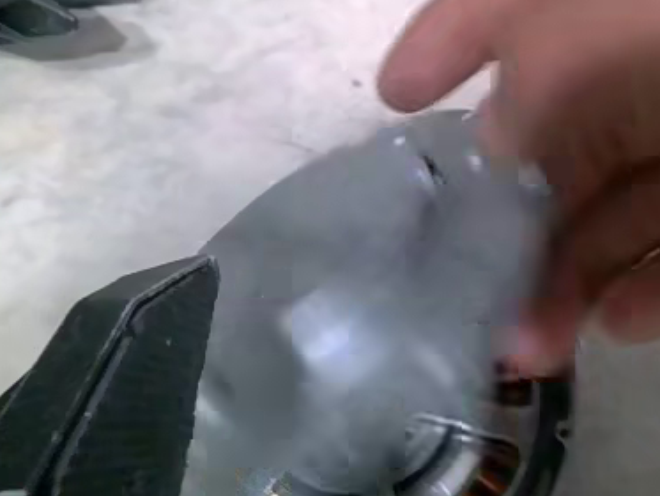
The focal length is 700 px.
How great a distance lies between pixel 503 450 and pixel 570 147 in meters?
0.07

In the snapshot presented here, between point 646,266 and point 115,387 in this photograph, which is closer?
point 115,387

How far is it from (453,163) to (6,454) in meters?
0.09

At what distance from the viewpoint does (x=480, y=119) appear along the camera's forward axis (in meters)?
0.13

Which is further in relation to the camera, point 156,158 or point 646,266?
point 156,158

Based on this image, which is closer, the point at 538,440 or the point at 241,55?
the point at 538,440

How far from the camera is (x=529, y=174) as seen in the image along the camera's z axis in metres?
0.12

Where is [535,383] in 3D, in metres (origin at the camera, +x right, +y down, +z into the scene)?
(0.045, 0.029, 0.150)

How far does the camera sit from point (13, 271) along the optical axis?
22.0cm

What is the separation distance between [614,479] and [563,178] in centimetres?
7.6

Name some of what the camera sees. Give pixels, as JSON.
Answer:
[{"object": "lid", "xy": [361, 303]}]

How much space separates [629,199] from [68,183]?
0.591 ft

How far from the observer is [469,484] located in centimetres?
14.5

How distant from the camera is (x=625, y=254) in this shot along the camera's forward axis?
0.12m

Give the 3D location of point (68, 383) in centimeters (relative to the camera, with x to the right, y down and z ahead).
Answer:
(-2.4, 1.2, 6.7)

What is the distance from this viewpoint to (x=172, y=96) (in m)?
0.25

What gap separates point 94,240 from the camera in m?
0.22

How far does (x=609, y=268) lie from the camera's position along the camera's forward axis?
127 mm
